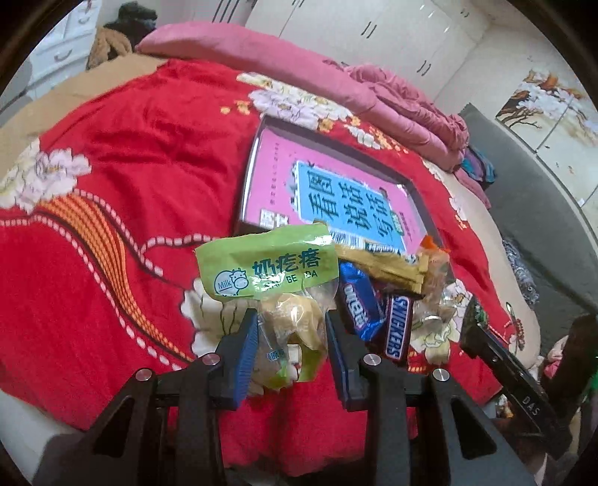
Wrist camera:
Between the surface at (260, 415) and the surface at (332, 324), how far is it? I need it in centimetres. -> It comes to 9.1 centimetres.
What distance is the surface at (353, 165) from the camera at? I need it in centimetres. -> Maybe 36.7 centimetres.
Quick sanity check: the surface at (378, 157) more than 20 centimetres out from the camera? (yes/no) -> yes
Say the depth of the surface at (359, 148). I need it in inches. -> 16.5 inches or so.
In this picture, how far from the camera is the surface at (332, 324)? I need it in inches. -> 4.0 inches.
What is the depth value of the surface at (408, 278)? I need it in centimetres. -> I'd estimate 18.5 centimetres.
